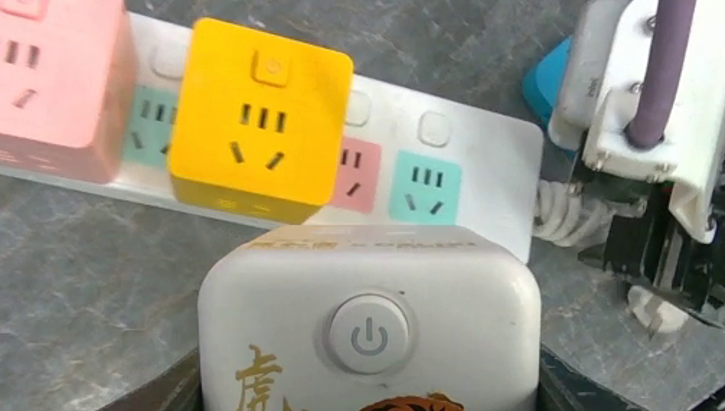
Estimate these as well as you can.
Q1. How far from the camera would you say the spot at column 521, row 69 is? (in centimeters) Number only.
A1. 36.4

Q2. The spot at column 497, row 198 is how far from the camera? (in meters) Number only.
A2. 0.312

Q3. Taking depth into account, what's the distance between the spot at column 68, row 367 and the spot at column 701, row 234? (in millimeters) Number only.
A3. 262

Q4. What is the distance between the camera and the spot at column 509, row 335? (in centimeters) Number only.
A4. 10.0

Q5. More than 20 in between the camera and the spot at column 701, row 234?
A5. No.

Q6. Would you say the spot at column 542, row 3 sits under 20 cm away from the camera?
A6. No.

